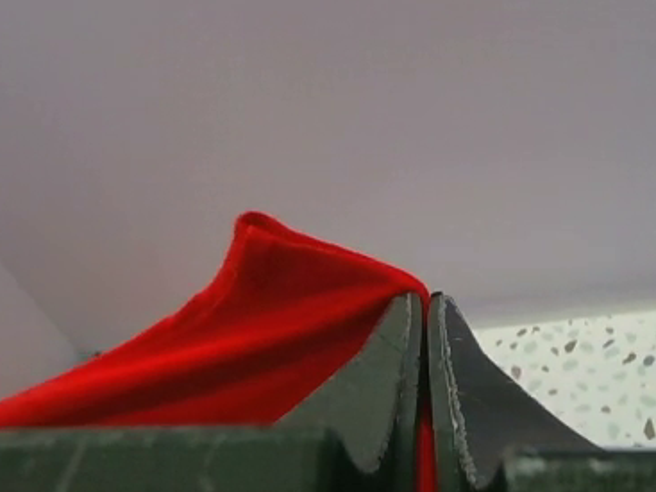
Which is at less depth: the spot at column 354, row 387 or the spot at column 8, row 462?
the spot at column 8, row 462
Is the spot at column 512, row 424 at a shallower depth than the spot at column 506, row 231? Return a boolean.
true
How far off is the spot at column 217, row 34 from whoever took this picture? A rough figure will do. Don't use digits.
seven hundred forty millimetres
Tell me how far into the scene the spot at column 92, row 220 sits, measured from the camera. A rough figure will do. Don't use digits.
nine hundred eighty-three millimetres
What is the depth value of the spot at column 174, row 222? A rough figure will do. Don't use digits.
nine hundred forty-nine millimetres
